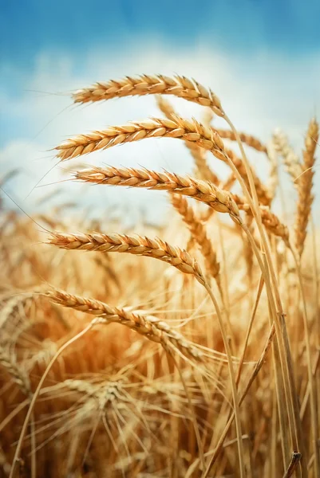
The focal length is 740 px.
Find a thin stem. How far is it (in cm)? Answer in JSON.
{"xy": [231, 380], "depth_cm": 39.5}
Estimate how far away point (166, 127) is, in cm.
38.7
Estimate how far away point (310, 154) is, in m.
0.501
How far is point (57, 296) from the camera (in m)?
0.412
